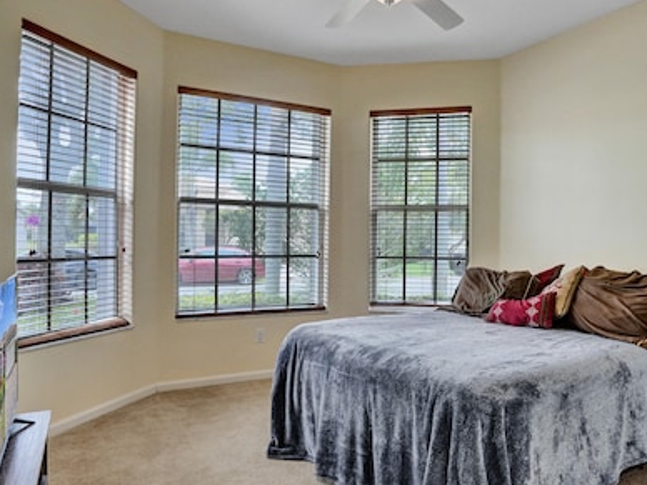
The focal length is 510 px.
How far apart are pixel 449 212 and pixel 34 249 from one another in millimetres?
3100

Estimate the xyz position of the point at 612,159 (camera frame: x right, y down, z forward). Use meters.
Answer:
(2.04, -0.59, 3.35)

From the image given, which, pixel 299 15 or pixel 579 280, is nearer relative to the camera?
pixel 579 280

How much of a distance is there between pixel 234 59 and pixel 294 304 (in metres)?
2.14

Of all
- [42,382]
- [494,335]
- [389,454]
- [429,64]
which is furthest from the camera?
[429,64]

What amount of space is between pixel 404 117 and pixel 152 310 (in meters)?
2.65

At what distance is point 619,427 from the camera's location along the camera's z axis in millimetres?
2066

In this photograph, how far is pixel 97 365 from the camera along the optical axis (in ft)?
11.7

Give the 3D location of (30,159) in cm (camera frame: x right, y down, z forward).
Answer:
(-167, -49, 311)

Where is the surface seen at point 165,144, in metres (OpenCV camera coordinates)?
(-1.20, -0.77, 4.06)

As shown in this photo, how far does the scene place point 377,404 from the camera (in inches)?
86.6

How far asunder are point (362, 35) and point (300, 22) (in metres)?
0.50

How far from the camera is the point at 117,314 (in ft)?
12.7

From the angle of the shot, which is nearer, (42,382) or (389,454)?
(389,454)

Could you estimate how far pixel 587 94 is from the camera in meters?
3.53

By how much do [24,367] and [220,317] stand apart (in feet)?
4.82

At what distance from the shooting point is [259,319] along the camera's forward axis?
4394 mm

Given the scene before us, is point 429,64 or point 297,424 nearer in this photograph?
point 297,424

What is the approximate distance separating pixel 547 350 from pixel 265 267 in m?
2.67

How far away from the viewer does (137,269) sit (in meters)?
3.87

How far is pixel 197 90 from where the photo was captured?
414cm

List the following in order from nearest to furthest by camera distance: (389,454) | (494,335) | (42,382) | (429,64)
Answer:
(389,454) < (494,335) < (42,382) < (429,64)

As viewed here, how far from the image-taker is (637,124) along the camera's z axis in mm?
3181
